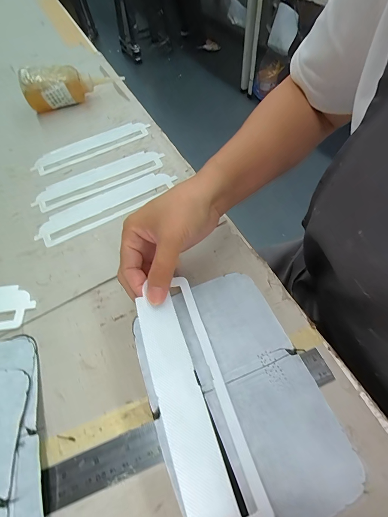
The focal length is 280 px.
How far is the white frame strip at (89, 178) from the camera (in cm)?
40.3
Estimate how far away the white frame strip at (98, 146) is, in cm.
44.4
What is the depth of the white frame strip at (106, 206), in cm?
36.6
